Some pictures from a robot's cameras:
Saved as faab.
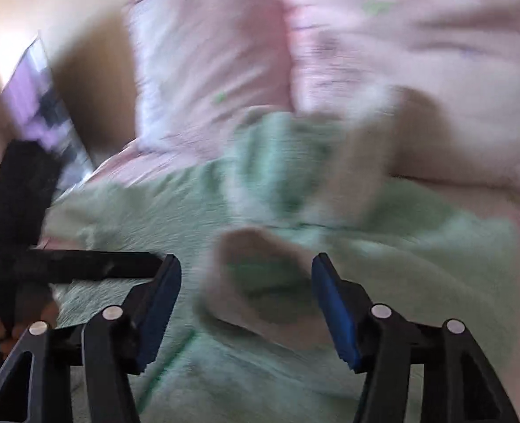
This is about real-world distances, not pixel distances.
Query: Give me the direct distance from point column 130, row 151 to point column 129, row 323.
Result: 61.9 cm
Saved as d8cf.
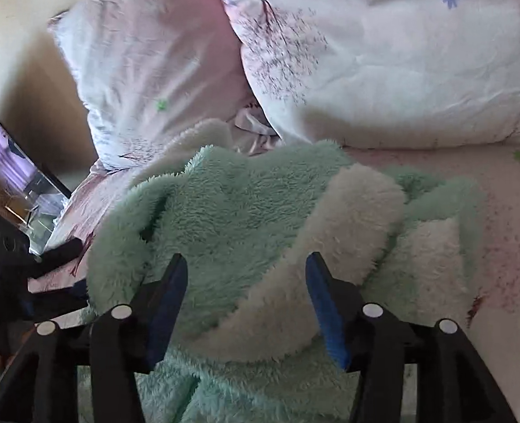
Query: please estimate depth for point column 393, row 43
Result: 19.0 cm
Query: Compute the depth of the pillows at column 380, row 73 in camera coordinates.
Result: 21.9 cm
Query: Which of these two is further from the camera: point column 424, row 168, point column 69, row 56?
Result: point column 69, row 56
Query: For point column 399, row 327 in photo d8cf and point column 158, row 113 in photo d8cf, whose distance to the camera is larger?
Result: point column 158, row 113 in photo d8cf
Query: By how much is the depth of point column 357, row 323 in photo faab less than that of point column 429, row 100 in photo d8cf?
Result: 13.3 cm
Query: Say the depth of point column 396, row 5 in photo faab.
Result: 21.6 cm
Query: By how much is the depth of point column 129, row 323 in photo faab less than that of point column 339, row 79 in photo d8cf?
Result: 17.6 cm
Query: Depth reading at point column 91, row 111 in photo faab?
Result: 85.8 cm
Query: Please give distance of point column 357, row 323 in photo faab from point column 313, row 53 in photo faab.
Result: 36.9 cm
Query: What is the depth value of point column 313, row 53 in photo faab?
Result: 33.4 cm
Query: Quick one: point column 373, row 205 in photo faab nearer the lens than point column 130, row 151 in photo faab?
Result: yep
